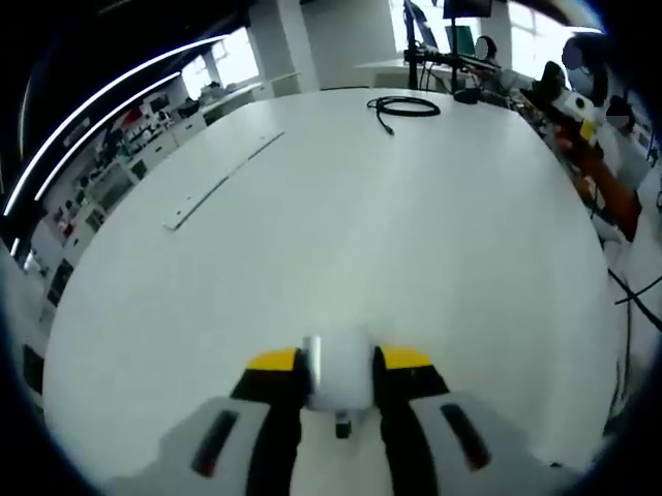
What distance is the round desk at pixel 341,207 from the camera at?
0.22 meters

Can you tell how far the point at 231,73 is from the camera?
3.61 meters

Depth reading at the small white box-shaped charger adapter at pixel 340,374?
0.09 meters

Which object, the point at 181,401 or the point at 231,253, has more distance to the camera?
the point at 231,253

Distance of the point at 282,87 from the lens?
3.02 meters

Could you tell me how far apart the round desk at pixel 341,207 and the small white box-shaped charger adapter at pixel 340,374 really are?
0.17 meters

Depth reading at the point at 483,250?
0.16 meters

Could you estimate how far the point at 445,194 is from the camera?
0.21 meters

